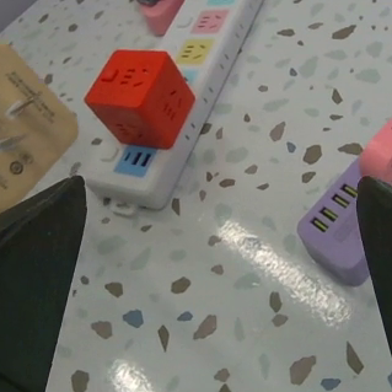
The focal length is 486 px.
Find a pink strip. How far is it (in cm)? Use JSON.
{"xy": [160, 16], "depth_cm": 53.8}
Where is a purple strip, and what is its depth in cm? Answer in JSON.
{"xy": [346, 241], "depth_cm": 30.6}
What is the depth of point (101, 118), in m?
0.400
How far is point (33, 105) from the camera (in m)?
0.204
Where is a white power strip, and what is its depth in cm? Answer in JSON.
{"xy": [197, 42], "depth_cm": 48.1}
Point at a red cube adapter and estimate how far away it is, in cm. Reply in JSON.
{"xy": [139, 98], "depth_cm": 36.9}
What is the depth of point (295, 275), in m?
0.336
